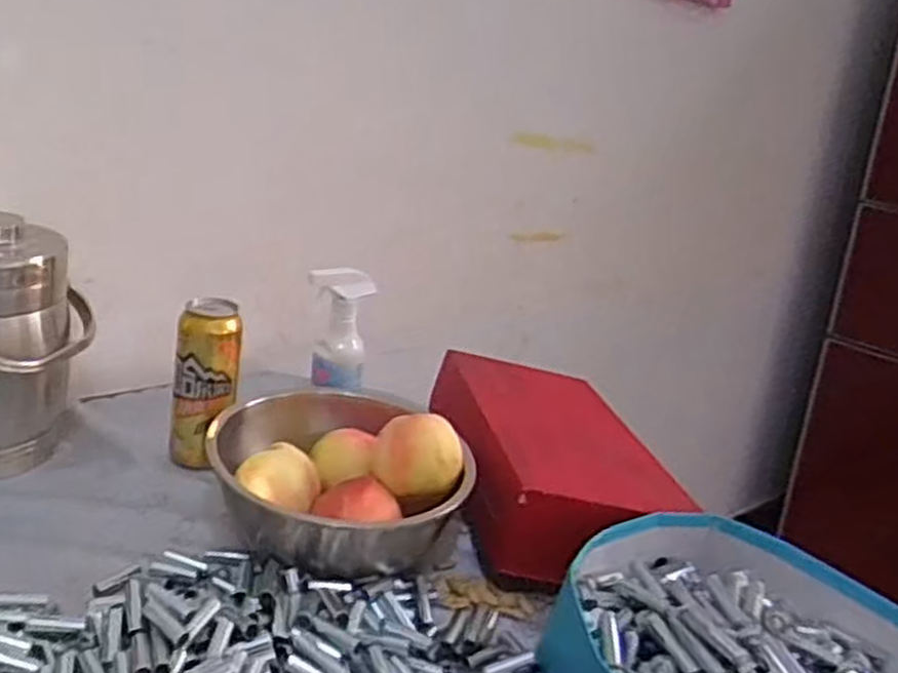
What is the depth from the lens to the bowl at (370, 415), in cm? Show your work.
Edges: (210, 468), (477, 468)
True size across the view: about 24.2 cm
Size in pixels = 477 - 210 = 267 px
Focal length: about 790 px
Distance = focal length * true size / size in pixels = 790 * 24.2 / 267 = 71.6 cm
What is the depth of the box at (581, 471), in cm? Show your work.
Edges: (444, 355), (564, 577)
True size across the view: about 26.1 cm
Size in pixels = sqrt((564 - 444)^2 + (577 - 355)^2) = 252 px
Distance = focal length * true size / size in pixels = 790 * 26.1 / 252 = 81.8 cm
